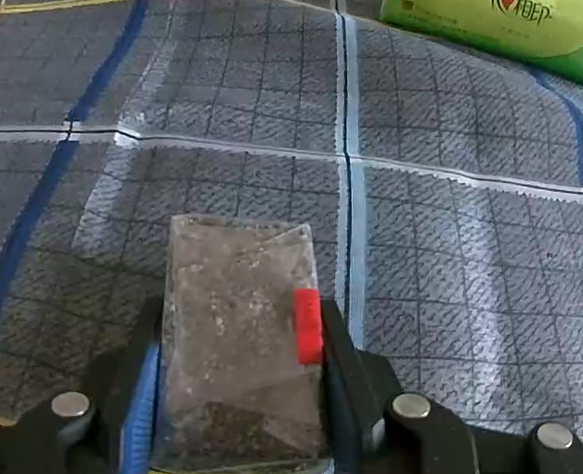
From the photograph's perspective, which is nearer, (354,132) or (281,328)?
(281,328)

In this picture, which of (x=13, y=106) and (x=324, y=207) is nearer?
(x=324, y=207)

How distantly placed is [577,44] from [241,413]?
0.224 metres

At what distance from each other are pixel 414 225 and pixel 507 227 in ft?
0.116

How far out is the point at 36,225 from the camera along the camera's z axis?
14.2 cm

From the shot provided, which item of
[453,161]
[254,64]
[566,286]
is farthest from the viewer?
[254,64]

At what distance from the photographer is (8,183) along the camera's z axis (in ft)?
0.495

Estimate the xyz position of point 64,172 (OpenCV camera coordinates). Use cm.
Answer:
(-7.9, -2.1, 15.5)

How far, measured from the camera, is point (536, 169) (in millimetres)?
173

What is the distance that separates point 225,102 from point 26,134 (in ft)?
0.263

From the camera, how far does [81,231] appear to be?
0.464 feet

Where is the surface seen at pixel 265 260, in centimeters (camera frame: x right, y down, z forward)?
(-0.6, 0.6, 11.8)

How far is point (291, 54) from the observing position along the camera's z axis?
0.198m

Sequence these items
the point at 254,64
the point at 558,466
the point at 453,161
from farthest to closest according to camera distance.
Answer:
1. the point at 254,64
2. the point at 453,161
3. the point at 558,466

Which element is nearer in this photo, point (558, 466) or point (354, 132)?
point (558, 466)

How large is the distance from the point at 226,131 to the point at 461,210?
3.43 inches

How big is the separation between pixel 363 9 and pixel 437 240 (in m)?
0.149

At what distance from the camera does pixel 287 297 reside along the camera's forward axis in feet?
0.369

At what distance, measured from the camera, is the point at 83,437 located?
0.074 metres

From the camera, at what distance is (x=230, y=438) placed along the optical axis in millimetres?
92

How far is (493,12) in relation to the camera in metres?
0.199

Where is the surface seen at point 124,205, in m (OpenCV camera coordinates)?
(-0.053, -0.009, 0.148)

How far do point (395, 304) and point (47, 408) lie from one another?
0.315ft
